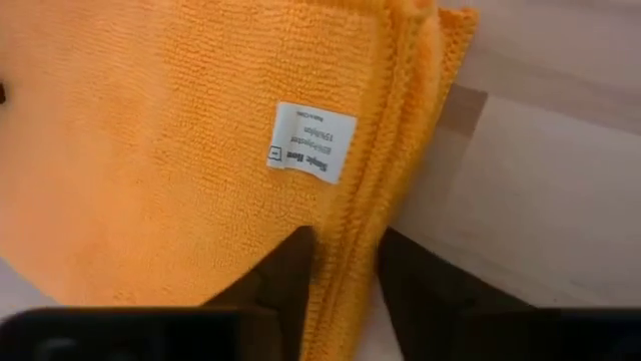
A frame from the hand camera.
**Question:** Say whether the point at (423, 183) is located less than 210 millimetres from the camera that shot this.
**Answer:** yes

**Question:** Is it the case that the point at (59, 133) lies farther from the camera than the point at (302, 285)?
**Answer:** yes

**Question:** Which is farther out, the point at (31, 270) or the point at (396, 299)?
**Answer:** Comparing the point at (396, 299) and the point at (31, 270), the more distant object is the point at (31, 270).

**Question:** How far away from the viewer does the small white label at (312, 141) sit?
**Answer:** The depth of the small white label at (312, 141) is 102 millimetres.

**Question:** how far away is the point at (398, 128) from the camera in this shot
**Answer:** The camera depth at the point at (398, 128) is 94 millimetres.

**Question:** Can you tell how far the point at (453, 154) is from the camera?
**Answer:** The point at (453, 154) has a depth from the camera of 99 millimetres.

